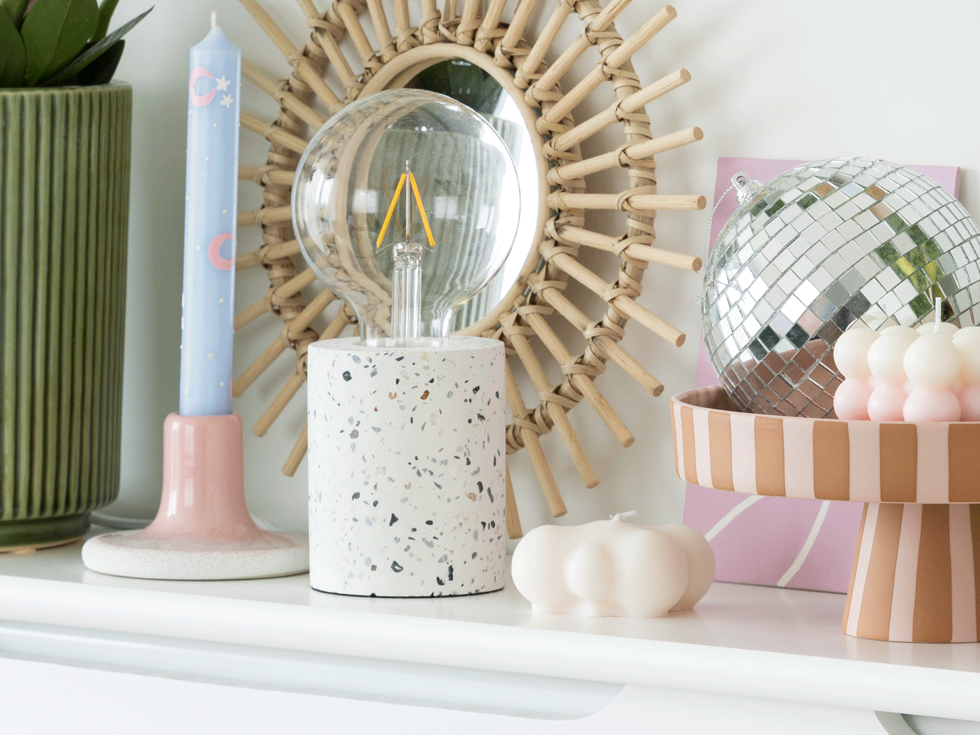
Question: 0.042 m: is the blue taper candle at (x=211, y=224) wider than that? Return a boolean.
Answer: false

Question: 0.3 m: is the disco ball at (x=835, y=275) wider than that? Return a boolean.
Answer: false

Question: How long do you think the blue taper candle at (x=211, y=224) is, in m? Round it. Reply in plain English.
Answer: In real life, the blue taper candle at (x=211, y=224) is about 0.2 m long.

